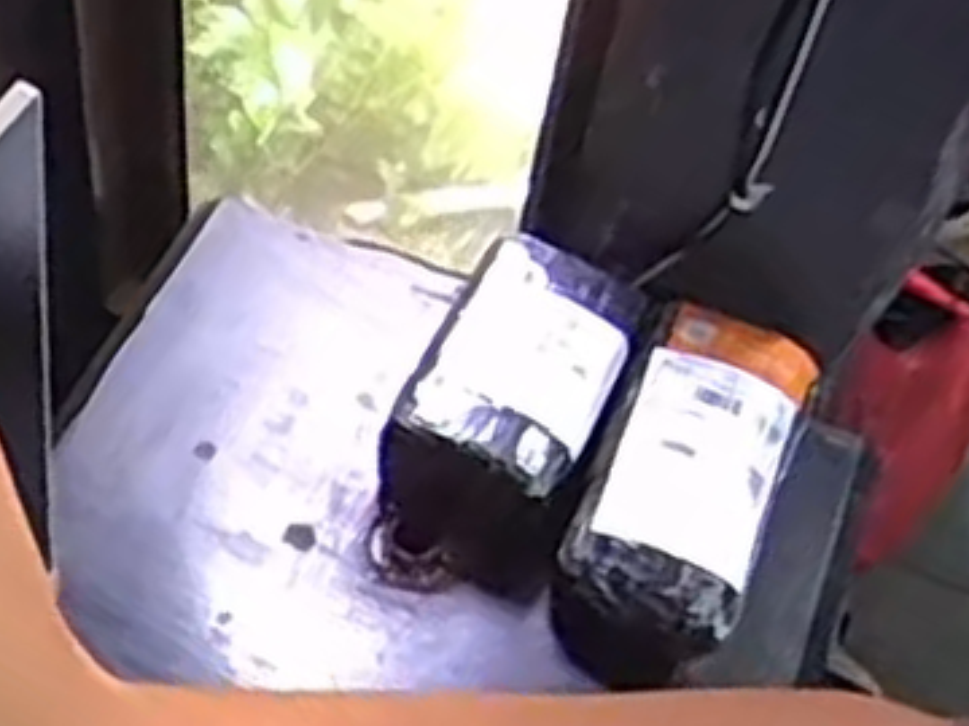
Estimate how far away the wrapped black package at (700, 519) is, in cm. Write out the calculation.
Endpoints: (736, 320), (613, 687)
Actual size: about 25.7 cm
Apparent size = sqrt((736 - 613)^2 + (687 - 320)^2) = 387 px
Focal length: about 1590 px
Depth = focal length * actual size / apparent size = 1590 * 25.7 / 387 = 105.6 cm
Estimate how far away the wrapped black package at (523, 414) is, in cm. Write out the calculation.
Endpoints: (561, 249), (420, 581)
Actual size: about 24.6 cm
Apparent size = sqrt((561 - 420)^2 + (581 - 249)^2) = 361 px
Depth = focal length * actual size / apparent size = 1590 * 24.6 / 361 = 108.3 cm
